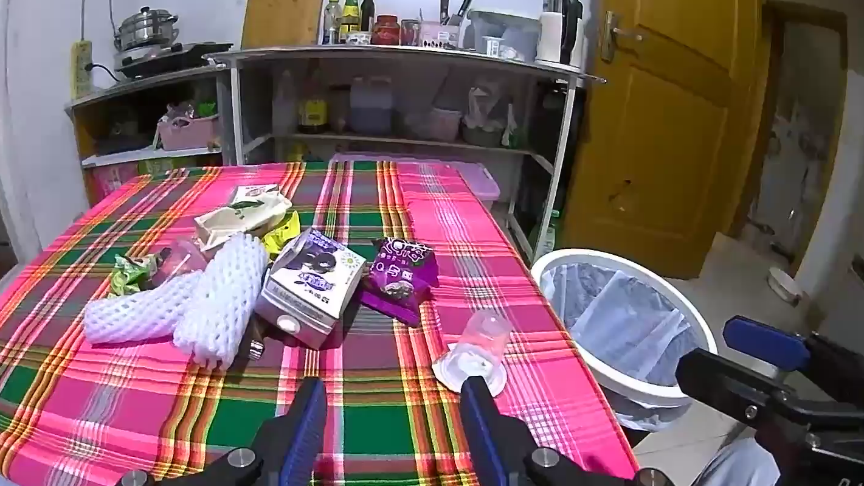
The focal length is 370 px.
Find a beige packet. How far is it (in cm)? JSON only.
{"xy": [240, 219], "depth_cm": 32.2}
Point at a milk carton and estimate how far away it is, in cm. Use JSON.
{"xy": [310, 289], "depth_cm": 22.8}
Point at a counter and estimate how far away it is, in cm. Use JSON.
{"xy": [462, 228], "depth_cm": 41.3}
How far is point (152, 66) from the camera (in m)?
0.872
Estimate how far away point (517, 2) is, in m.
1.105
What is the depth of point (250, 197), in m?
0.375
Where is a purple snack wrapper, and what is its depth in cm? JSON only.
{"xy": [401, 283], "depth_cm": 27.5}
